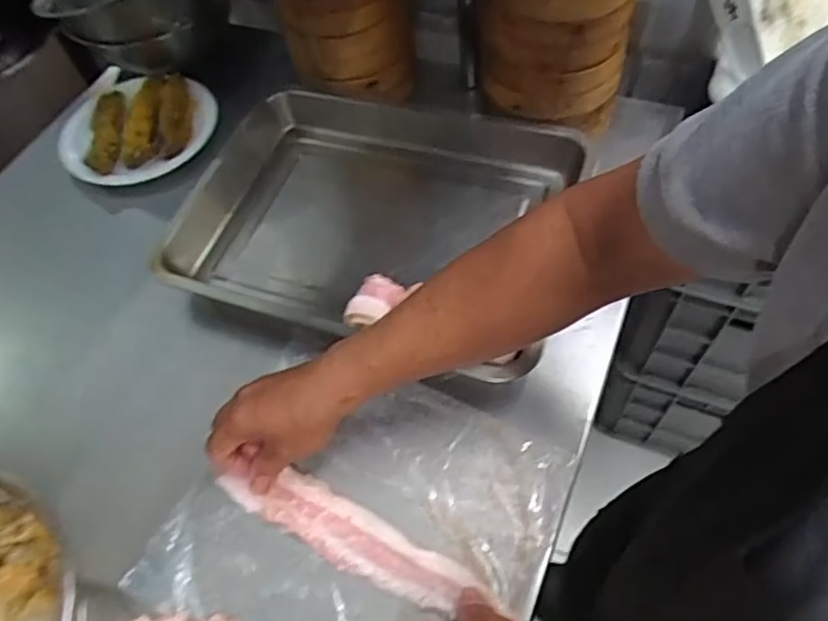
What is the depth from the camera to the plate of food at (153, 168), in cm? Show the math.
Opposite edges: (58, 157), (217, 104)
Actual size across the line of sight ≈ 19.6 cm
Size in the image = sqrt((217 - 58)^2 + (157 - 104)^2) = 168 px
Focal length ≈ 600 px
Distance = focal length * actual size / size in the image = 600 * 19.6 / 168 = 70.0 cm
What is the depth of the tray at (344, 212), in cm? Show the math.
Opposite edges: (156, 271), (585, 150)
Actual size across the line of sight ≈ 45.2 cm
Size in the image = sqrt((585 - 156)^2 + (271 - 150)^2) = 446 px
Distance = focal length * actual size / size in the image = 600 * 45.2 / 446 = 60.8 cm
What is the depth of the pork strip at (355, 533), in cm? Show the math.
Opposite edges: (223, 475), (455, 612)
Actual size across the line of sight ≈ 21.3 cm
Size in the image = sqrt((455 - 223)^2 + (612 - 475)^2) = 269 px
Distance = focal length * actual size / size in the image = 600 * 21.3 / 269 = 47.5 cm
